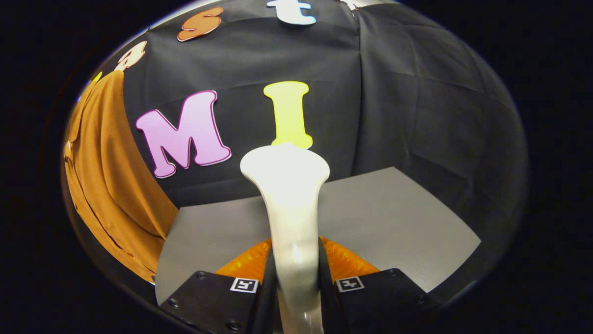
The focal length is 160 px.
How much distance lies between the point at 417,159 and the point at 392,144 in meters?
0.156

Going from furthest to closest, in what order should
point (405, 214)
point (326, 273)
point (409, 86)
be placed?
point (409, 86), point (405, 214), point (326, 273)

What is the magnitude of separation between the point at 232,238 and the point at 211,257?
0.171 feet

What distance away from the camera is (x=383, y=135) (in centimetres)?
69.6

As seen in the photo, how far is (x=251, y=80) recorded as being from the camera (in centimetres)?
50.3

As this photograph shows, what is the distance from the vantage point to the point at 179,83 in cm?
39.4

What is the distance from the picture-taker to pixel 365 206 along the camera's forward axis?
256mm

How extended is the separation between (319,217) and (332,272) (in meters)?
0.169

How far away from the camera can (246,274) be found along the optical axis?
7.6 cm

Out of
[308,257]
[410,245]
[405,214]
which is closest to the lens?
[308,257]

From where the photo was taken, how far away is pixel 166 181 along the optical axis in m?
0.521

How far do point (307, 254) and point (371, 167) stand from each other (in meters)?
0.837

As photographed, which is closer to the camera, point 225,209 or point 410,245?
point 410,245

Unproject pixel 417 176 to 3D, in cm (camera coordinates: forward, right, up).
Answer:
(61.2, 57.8, -4.3)

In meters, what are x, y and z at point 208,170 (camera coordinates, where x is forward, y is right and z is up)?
(0.585, -0.356, -0.014)

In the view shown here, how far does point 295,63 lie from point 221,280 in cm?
71.6

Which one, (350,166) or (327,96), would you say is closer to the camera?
(327,96)

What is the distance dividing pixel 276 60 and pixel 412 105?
59.3cm

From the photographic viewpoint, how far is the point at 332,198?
28.4 centimetres

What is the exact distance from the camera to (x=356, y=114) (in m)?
0.715

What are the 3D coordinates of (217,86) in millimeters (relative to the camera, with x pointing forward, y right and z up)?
(466, -290, 341)

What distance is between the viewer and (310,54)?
0.506m

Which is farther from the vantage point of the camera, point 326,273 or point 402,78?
point 402,78
